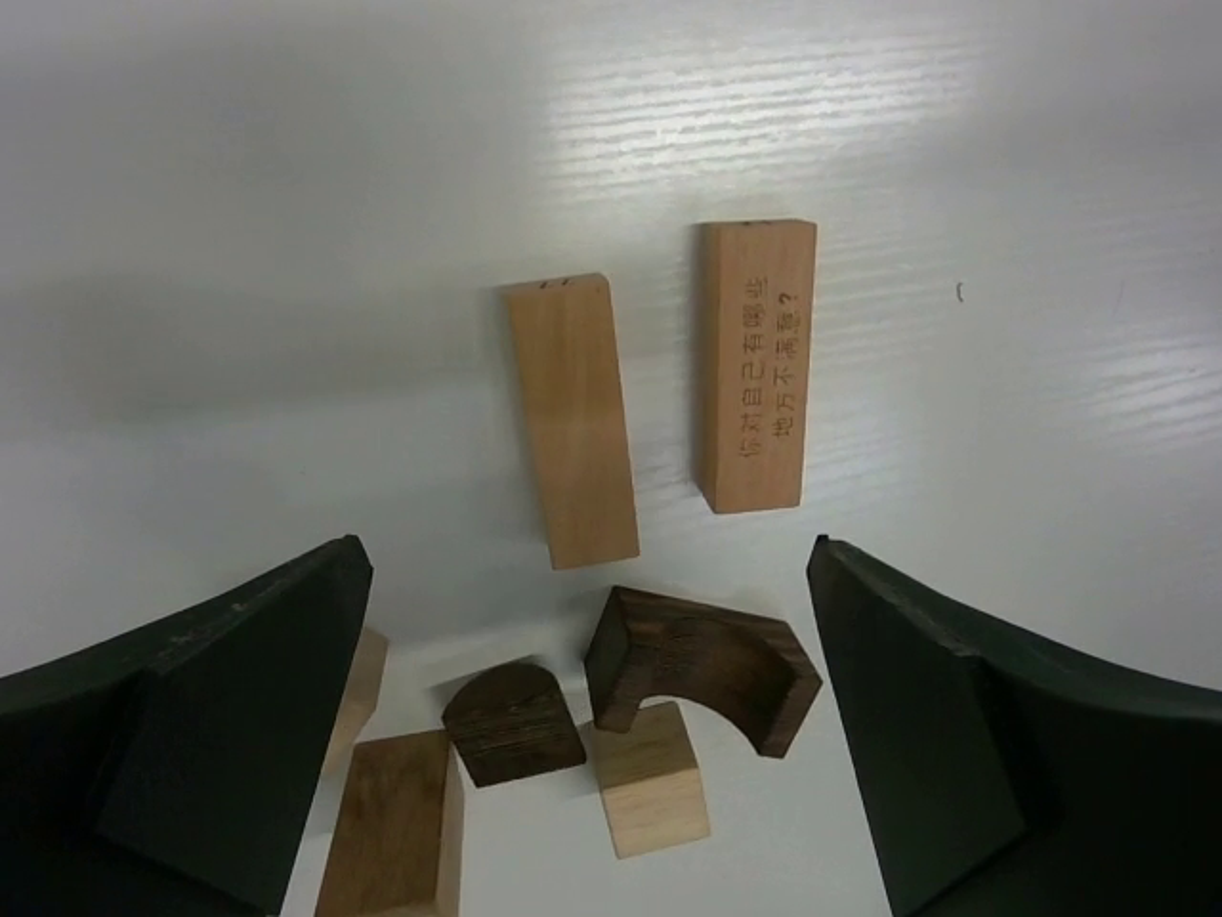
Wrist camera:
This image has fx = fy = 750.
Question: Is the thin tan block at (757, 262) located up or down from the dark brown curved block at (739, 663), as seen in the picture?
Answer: up

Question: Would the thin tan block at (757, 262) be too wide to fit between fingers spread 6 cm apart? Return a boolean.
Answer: false

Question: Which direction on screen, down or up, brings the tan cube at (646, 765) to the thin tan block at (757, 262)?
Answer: up

